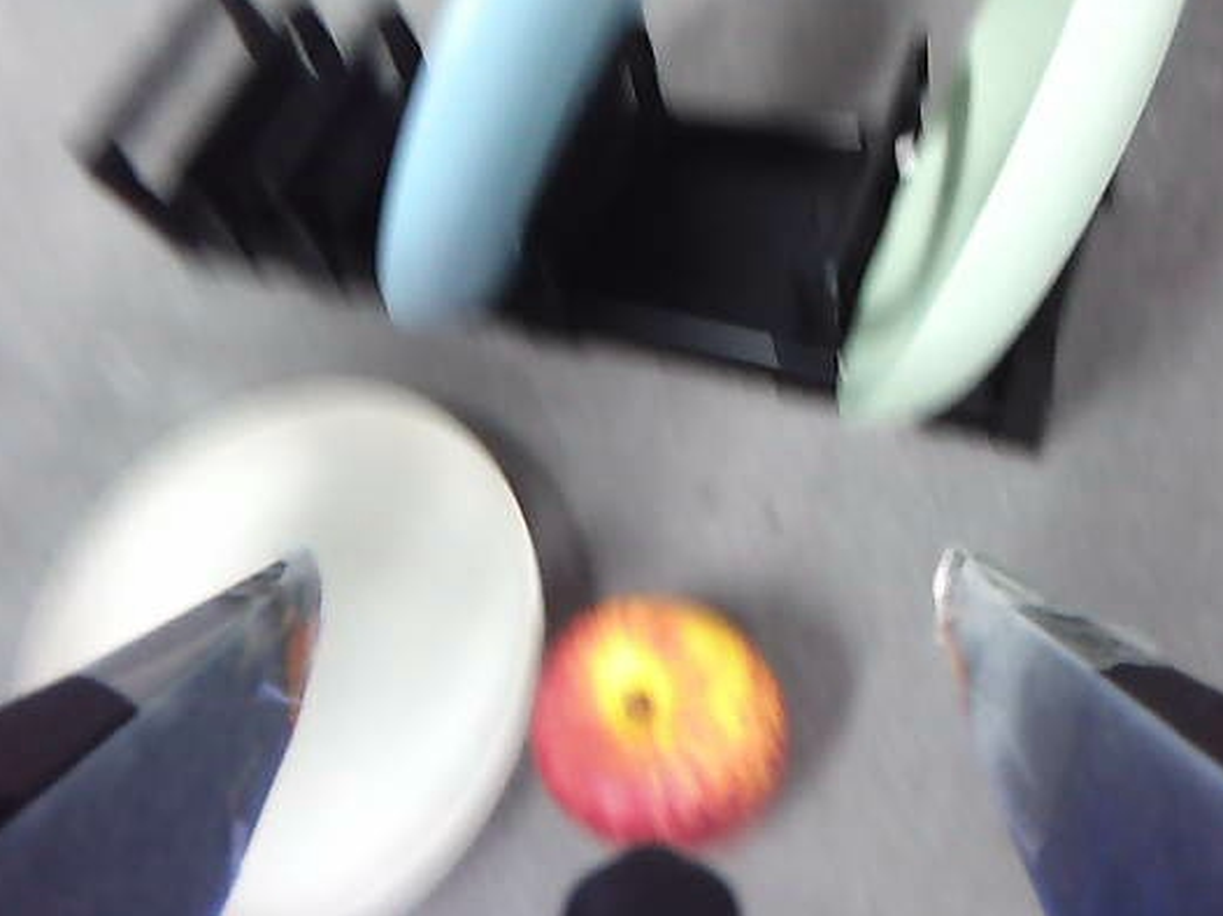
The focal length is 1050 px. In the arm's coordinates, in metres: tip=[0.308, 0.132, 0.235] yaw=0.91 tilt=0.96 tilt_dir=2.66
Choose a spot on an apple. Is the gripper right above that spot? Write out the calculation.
Apple: at (654, 721)
Where the gripper would land: (808, 851)
Error right in the picture ≈ -0.033 m
Error up in the picture ≈ 0.023 m
Picture right, in the arm's axes = (cos(yaw), sin(yaw)) = (cos(0.91), sin(0.91)) = (0.614, 0.790)
Picture up, in the arm's axes = (-sin(yaw), cos(yaw)) = (-0.790, 0.614)
Move = error right × picture right + error up × picture up = -0.033 × (0.614, 0.790) + 0.023 × (-0.790, 0.614) = (-0.038, -0.012) m
New position = tip + move = (0.308, 0.132) + (-0.038, -0.012) = (0.270, 0.120) m
Length of the move = √((-0.038)² + (-0.012)²) = 0.040 m
Lined up (within 0.02 m)? 0.040 ≥ 0.02, so no
